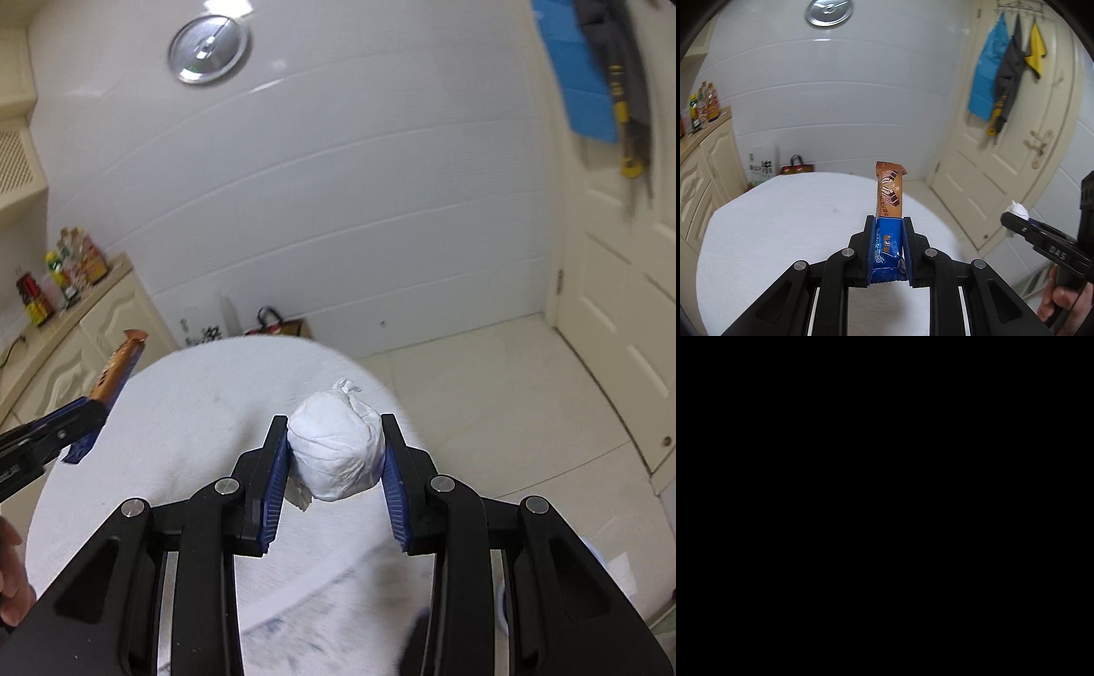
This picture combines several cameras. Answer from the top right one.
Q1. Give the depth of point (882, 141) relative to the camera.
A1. 1006 mm

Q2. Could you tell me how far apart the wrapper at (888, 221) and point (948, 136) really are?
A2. 1146 mm

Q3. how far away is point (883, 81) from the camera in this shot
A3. 767 mm

